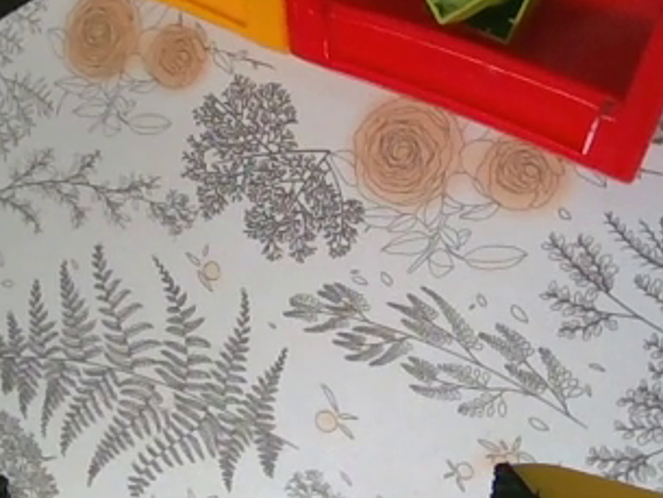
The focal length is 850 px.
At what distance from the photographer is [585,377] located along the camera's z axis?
292mm

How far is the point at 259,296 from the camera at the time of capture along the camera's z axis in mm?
333

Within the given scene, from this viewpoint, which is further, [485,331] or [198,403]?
[198,403]

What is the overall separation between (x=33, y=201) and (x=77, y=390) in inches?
3.40

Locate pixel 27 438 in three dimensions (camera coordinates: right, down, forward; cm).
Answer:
(-13.6, 8.4, 37.3)

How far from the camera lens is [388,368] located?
1.034 feet

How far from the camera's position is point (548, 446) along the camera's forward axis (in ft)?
0.972

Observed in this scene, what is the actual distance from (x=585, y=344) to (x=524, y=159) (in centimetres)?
6.4

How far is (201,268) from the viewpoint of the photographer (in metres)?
0.342

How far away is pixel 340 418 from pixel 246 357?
43 mm

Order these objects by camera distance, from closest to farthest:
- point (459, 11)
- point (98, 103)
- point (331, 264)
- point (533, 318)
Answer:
point (459, 11) < point (533, 318) < point (331, 264) < point (98, 103)

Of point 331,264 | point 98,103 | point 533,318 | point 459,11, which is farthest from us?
point 98,103

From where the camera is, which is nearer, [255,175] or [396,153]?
[396,153]

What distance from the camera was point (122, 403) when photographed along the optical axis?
0.355 m

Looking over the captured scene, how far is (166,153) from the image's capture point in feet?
1.139

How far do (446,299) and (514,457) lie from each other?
0.188 ft

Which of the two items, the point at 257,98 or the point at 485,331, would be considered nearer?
the point at 485,331

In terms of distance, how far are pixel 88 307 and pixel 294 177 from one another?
0.363 feet

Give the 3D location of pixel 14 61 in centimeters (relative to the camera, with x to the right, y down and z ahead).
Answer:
(-14.7, -8.6, 37.6)

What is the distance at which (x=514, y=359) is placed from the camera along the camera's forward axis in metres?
0.300

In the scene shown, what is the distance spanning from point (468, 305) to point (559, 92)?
0.280ft

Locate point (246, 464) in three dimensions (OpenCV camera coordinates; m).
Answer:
(-0.034, 0.083, 0.335)

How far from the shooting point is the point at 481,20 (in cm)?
27.7
